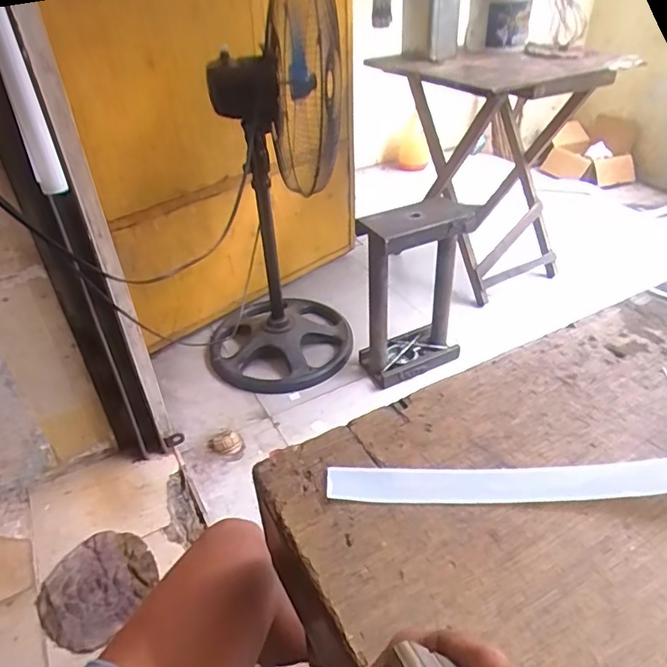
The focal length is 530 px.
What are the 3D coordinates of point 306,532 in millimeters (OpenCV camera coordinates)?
(-19, 142, 383)

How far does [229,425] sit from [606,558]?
113.2 centimetres

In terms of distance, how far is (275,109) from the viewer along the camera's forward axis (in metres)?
1.213

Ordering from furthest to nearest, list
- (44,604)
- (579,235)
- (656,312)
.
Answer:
(579,235) → (44,604) → (656,312)

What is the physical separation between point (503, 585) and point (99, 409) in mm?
909

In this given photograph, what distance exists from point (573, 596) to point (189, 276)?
144.8 cm

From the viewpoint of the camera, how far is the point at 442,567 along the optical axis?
360 mm

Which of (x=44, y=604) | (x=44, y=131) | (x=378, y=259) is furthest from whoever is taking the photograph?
(x=378, y=259)

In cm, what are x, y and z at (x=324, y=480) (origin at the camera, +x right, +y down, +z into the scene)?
(-0.7, 11.5, 41.9)

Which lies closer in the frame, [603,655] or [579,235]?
[603,655]

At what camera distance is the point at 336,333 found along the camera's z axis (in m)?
1.602

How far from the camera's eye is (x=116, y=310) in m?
0.901

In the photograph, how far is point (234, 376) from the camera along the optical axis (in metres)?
1.502

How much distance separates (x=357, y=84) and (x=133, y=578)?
1.690 metres

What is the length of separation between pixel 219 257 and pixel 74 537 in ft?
2.864

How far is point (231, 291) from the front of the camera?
1.672 metres

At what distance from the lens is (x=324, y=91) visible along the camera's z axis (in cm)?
113.2

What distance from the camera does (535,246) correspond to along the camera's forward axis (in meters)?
1.766

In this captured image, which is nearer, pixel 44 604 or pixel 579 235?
pixel 44 604

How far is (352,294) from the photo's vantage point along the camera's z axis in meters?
1.928

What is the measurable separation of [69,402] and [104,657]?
2.142 feet

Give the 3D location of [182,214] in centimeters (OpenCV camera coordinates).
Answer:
(-41.0, -32.1, 144.4)
